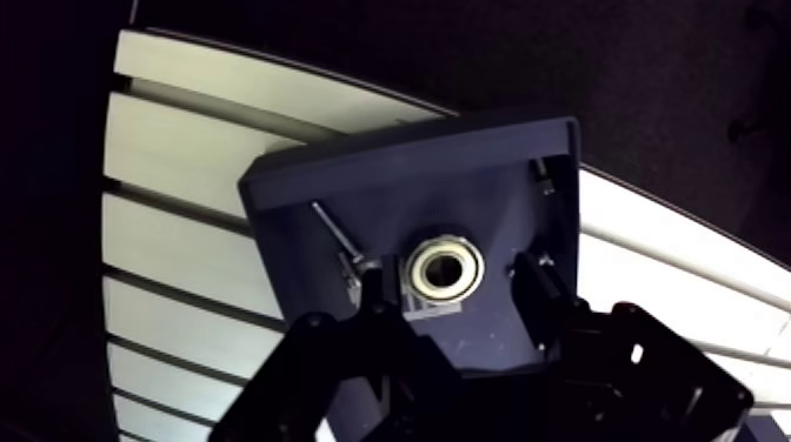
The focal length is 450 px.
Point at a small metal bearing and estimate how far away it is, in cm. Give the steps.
Location: (443, 269)
Endpoints: (421, 297), (468, 241)
Apparent size = √((468 - 421)² + (297 - 241)²) = 73 px
Actual size ≈ 3.2 cm
Depth = focal length × actual size / apparent size = 450 × 3.2 / 73 = 19.7 cm
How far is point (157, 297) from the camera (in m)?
0.216
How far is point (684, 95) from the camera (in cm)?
96.8
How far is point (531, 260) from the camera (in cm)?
16.3
